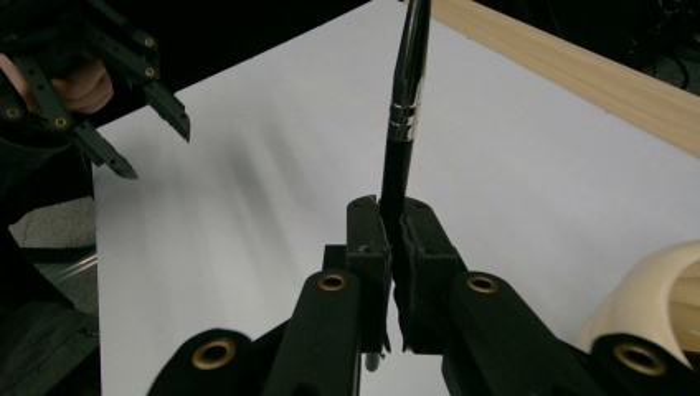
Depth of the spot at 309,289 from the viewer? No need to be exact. The depth is 0.07 metres.
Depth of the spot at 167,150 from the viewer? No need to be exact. The depth is 0.45 metres.
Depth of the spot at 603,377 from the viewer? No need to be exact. The depth is 0.05 metres.
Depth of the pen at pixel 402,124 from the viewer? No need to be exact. The depth is 0.08 metres.
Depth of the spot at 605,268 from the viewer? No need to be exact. The depth is 0.25 metres.
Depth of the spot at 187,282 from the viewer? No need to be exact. The depth is 0.32 metres.
